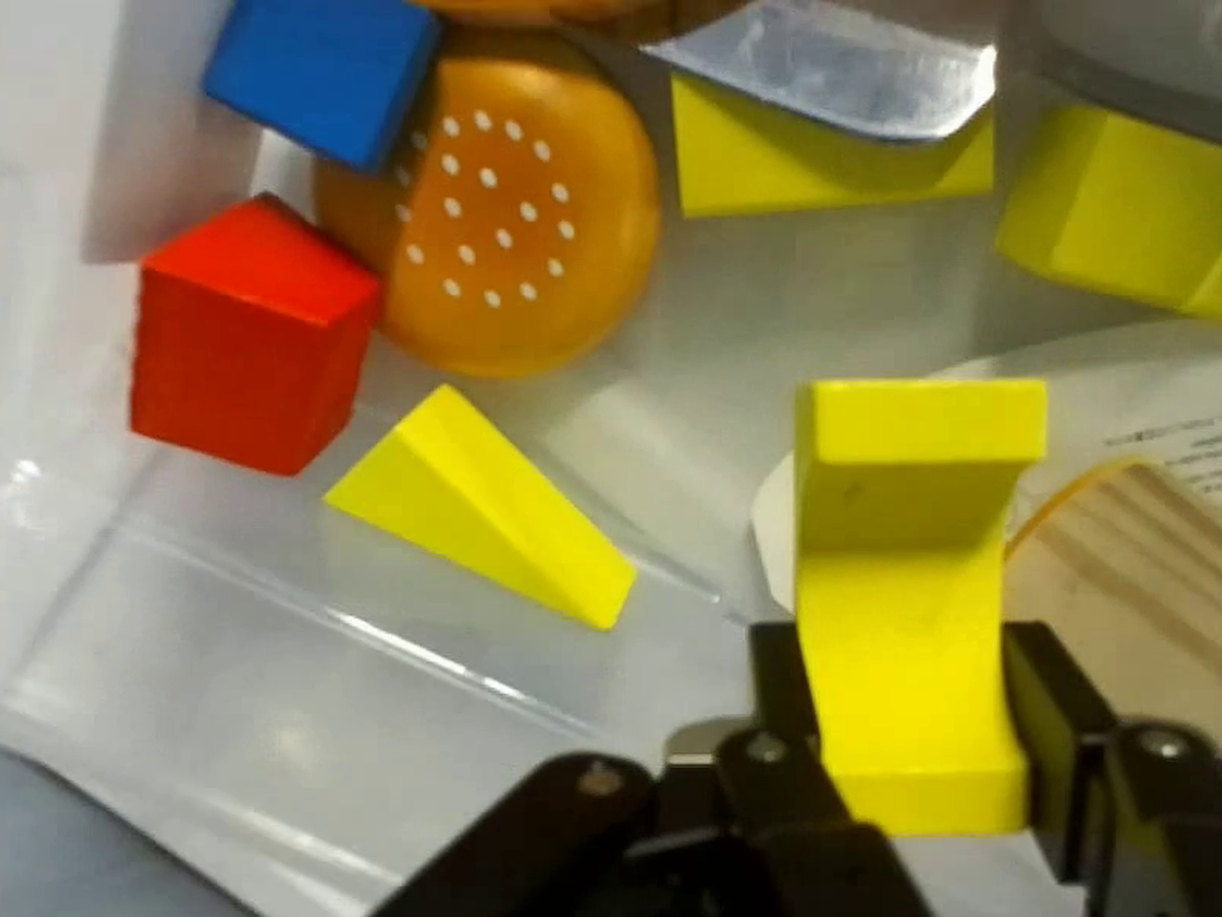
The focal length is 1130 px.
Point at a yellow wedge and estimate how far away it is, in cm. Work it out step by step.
Position in the image: (482, 508)
Opposite edges: (466, 569), (521, 453)
Apparent span = sqrt((521 - 466)^2 + (569 - 453)^2) = 128 px
Actual span ≈ 2.9 cm
Distance = focal length * actual span / apparent span = 1130 * 2.9 / 128 = 25.6 cm
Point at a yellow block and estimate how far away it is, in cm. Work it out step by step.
Position in the image: (908, 602)
Opposite edges: (921, 380), (921, 834)
Apparent span = 834 - 380 = 454 px
Actual span ≈ 6.3 cm
Distance = focal length * actual span / apparent span = 1130 * 6.3 / 454 = 15.7 cm
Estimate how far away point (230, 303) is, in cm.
20.6
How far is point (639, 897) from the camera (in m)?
0.117
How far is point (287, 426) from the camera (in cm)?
22.3
